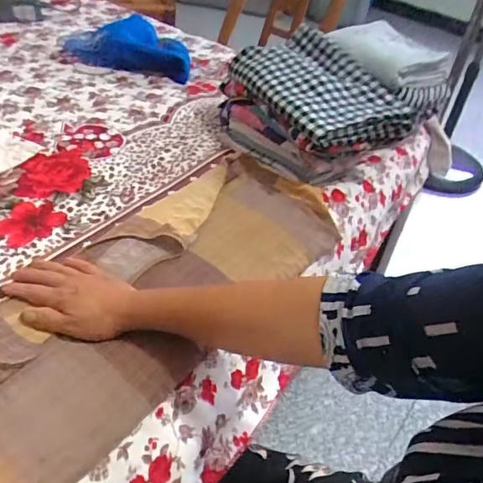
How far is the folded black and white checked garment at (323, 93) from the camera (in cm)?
72.9
